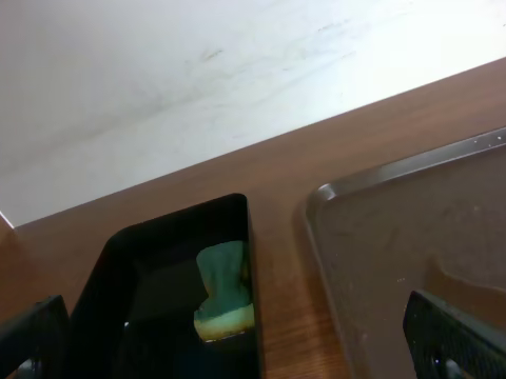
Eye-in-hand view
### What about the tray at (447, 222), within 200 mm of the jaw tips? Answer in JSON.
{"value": false}

